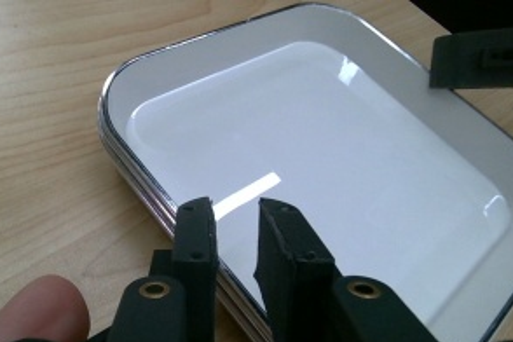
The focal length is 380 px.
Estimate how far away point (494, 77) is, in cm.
16.9
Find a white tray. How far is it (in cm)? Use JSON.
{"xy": [283, 109], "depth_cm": 19.0}
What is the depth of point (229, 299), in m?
0.100
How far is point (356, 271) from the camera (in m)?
0.156
